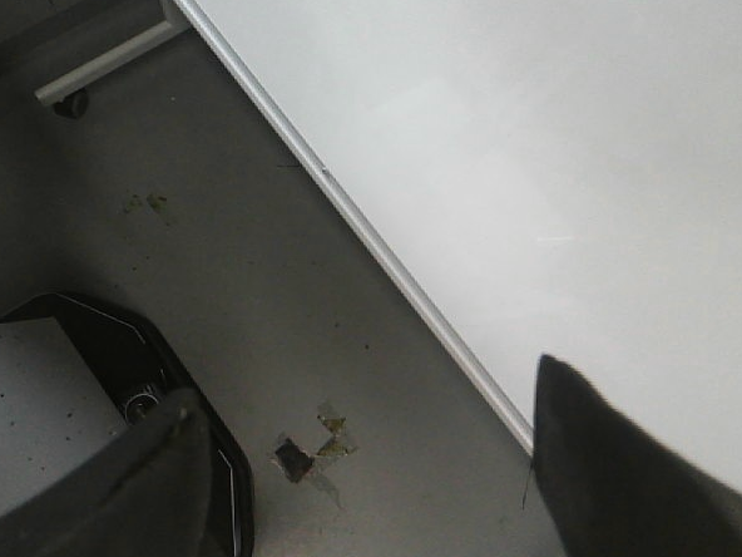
Your fingertips get to the whiteboard seen at [530, 124] if you move the hand 3.6 inches right, 0.7 inches up and 10.5 inches forward.
